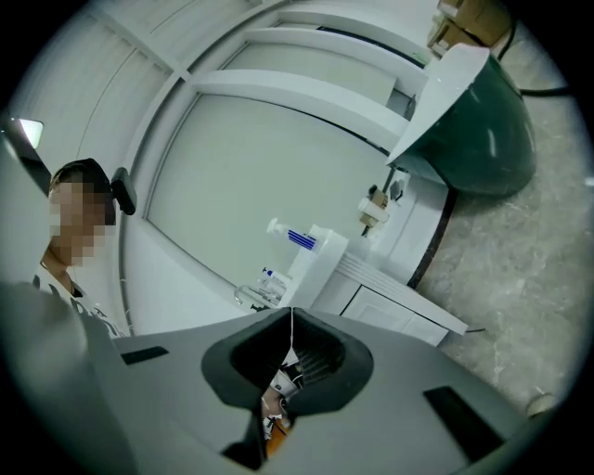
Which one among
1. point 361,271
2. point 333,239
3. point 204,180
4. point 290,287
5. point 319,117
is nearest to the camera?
point 333,239

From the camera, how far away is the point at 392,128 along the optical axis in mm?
624

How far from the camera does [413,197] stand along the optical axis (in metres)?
0.658

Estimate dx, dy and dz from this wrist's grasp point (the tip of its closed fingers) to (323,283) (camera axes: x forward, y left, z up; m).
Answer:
(0.183, -0.070, -0.041)

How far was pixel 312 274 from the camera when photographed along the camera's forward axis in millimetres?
291

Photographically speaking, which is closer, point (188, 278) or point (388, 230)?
point (388, 230)

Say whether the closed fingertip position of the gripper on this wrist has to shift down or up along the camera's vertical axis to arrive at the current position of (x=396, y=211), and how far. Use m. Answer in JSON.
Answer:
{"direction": "up", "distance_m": 0.210}

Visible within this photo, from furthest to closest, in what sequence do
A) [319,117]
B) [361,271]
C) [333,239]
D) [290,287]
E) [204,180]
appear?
1. [204,180]
2. [319,117]
3. [290,287]
4. [361,271]
5. [333,239]

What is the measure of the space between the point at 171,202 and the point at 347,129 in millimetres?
1618

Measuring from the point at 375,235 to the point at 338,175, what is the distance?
46.6cm

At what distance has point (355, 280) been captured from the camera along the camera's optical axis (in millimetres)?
316

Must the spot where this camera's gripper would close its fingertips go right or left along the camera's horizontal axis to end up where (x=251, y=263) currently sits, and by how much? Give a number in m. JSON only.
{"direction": "left", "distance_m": 0.308}

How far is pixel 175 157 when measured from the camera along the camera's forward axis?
987mm

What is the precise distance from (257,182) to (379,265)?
3.162 ft

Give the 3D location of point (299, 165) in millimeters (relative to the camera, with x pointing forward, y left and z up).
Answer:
(907, -38, 513)

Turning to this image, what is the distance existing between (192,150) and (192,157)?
0.222 feet

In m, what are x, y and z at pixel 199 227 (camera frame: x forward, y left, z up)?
(1.038, 0.787, 0.097)

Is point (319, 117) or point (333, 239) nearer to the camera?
point (333, 239)

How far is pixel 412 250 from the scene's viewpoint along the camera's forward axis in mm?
690

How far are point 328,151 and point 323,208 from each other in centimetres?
40.9

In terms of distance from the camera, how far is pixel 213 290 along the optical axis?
2.964 feet

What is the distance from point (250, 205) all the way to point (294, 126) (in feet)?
2.221

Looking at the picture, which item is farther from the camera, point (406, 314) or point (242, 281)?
point (242, 281)

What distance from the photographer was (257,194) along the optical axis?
958 millimetres

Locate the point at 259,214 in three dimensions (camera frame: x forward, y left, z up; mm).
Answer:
(974, 245, 176)

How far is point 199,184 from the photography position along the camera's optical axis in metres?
0.992

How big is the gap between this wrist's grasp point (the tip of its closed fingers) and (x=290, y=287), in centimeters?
62.6
